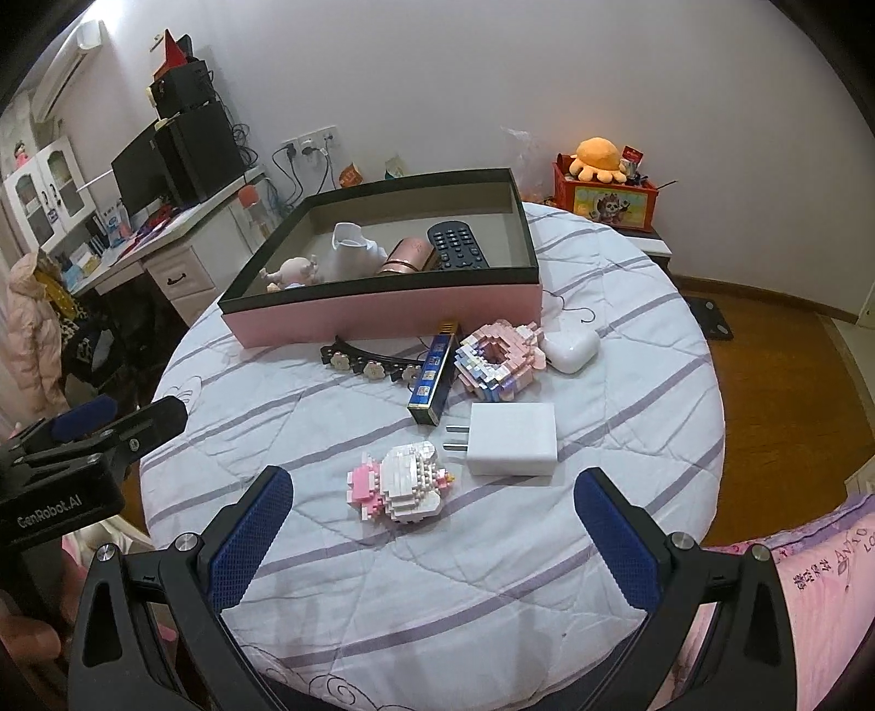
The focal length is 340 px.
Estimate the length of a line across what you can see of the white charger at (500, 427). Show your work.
Real span ~ 4.1 cm
Edges: (500, 403), (500, 474)
Apparent span = 474 - 403 = 71 px
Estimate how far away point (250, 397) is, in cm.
25.6
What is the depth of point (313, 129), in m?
0.965
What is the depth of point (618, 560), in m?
0.073
